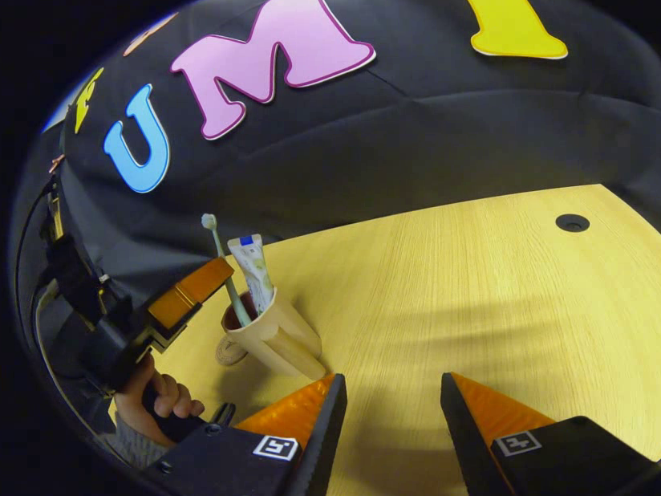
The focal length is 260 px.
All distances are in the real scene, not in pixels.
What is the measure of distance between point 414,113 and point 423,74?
0.258ft

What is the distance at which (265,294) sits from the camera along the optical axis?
0.238 m

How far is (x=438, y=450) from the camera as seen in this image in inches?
4.40

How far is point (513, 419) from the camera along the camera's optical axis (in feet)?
0.202

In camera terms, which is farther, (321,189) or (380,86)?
(321,189)

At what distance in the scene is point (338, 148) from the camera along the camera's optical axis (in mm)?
417

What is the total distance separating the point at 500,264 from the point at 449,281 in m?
0.064

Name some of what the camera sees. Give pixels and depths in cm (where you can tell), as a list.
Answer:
- toothpaste (253, 270): 23.6 cm
- light wooden table (514, 304): 18.5 cm
- beige cup (277, 338): 20.9 cm
- toothbrush (238, 302)

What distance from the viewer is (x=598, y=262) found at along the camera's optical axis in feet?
0.520

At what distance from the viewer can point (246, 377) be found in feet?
0.911

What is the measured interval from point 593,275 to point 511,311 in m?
0.106

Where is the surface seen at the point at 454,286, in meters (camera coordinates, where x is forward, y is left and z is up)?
(0.246, -0.130, -0.046)

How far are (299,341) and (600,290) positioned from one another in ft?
0.990

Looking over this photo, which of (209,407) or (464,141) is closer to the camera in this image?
(209,407)

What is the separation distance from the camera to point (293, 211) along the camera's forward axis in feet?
1.825

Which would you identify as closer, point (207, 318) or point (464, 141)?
point (464, 141)

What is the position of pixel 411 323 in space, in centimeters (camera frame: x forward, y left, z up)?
(23.3, -7.7, -8.5)

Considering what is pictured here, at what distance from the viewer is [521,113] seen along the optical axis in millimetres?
265
